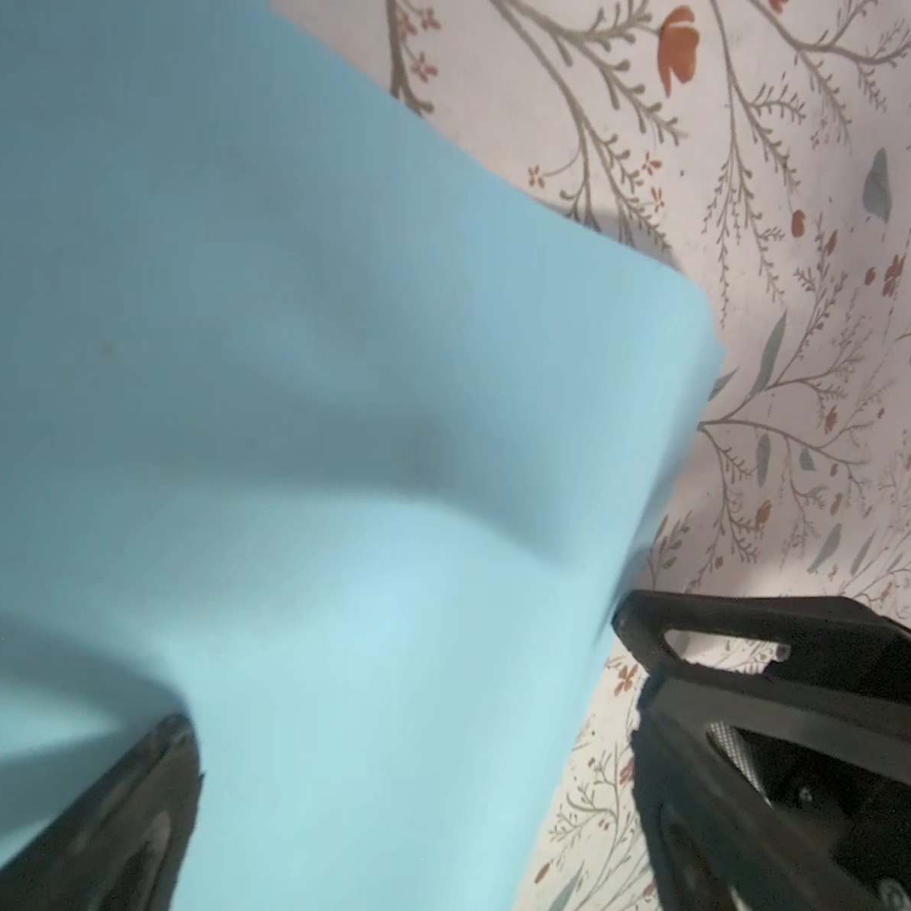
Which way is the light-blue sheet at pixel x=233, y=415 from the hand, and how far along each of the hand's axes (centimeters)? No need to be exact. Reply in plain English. Shift 3 centimetres to the left, 5 centimetres up and 2 centimetres forward.
